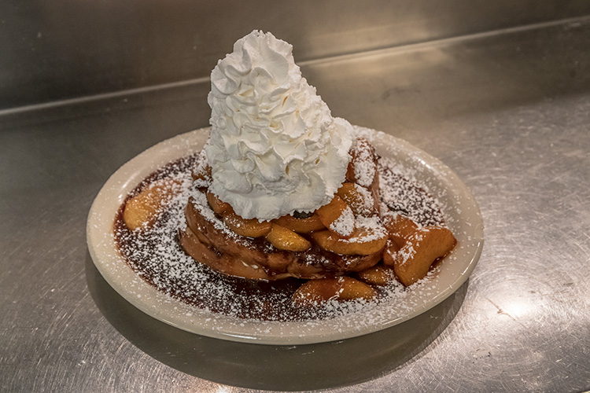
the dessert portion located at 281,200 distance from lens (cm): 60.2
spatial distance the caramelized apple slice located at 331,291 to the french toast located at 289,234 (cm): 4.6
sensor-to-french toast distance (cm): 60.7
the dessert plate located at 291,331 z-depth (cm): 57.0
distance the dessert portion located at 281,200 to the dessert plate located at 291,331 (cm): 8.7
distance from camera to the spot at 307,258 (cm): 61.1
